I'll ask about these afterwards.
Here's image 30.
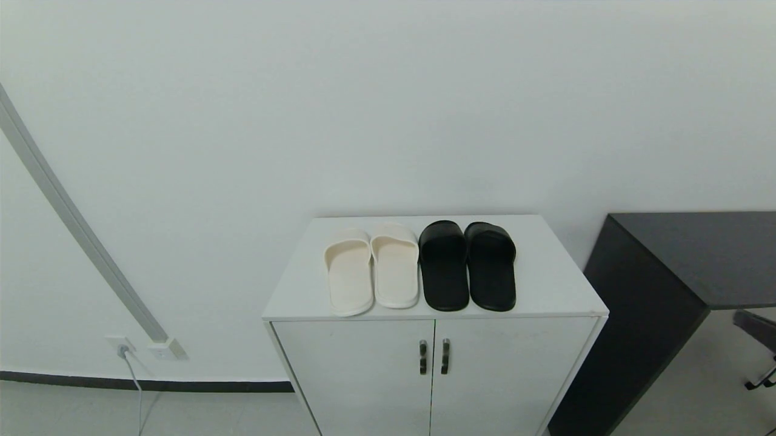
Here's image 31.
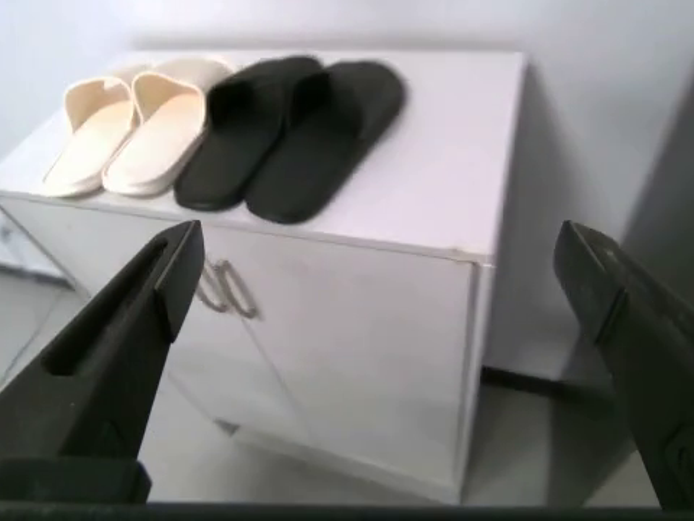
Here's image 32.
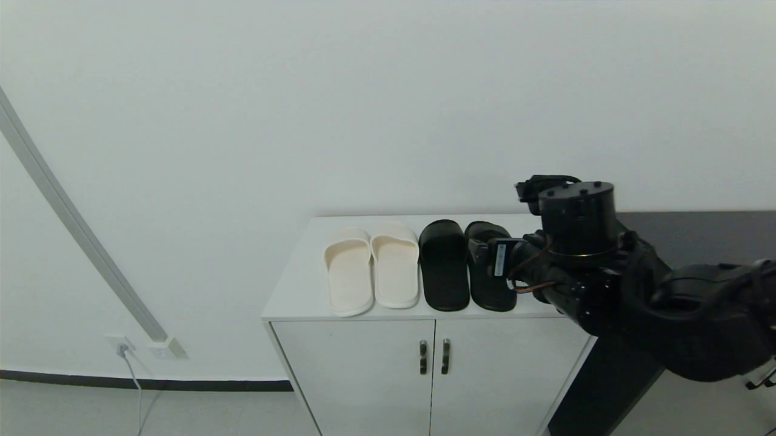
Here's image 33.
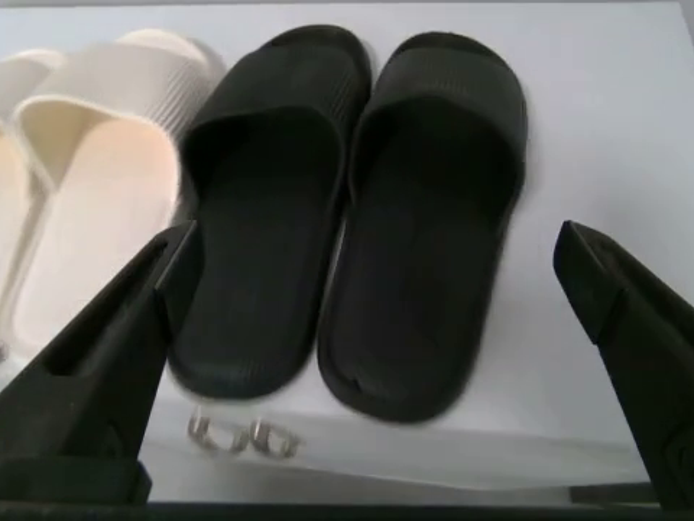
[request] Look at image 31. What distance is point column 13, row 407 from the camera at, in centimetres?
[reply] 7.0cm
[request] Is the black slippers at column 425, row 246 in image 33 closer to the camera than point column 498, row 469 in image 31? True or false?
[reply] True
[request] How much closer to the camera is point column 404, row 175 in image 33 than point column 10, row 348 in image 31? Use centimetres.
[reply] 105.6cm
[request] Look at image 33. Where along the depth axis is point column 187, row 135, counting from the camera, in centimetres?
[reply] 27.9cm
